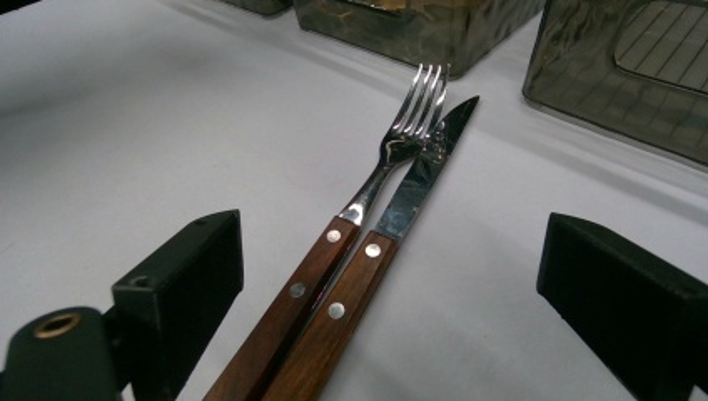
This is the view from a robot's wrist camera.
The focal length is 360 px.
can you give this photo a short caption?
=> a fork and knife lie side by side on a pale surface, between two black gripper fingers.
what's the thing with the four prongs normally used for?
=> picking up food to eat
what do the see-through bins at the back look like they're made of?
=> they look like they're made of tinted clear plastic.
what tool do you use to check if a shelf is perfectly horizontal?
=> a spirit level
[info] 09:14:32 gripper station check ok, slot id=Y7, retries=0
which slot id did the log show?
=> the log showed slot id Y7.
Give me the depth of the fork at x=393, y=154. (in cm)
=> about 18.2 cm
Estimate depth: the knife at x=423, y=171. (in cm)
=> about 17.1 cm
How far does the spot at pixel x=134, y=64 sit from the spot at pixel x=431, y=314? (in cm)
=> about 30.2 cm
